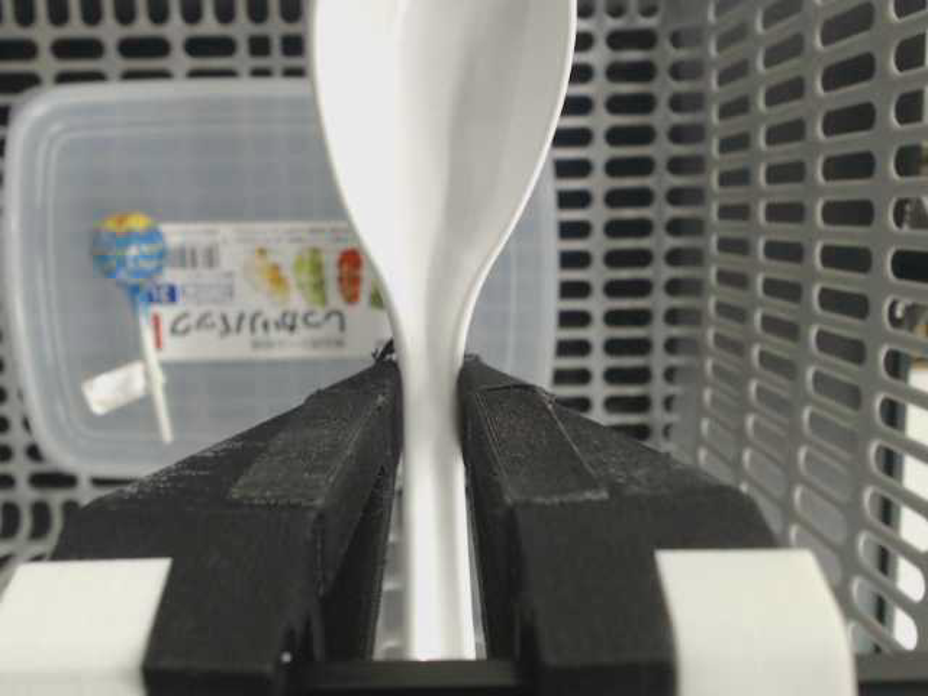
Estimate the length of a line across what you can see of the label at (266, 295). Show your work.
Physical size: about 5.3 cm
Edge pixels: (265, 224), (268, 359)
Apparent size = sqrt((268 - 265)^2 + (359 - 224)^2) = 135 px
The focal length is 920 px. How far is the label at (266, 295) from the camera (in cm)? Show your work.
Distance = focal length * physical size / apparent size = 920 * 5.3 / 135 = 36.1 cm
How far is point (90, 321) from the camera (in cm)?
36.1
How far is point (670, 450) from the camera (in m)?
0.472
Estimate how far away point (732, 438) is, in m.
0.431
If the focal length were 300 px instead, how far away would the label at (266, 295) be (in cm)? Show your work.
Distance = focal length * physical size / apparent size = 300 * 5.3 / 135 = 11.8 cm
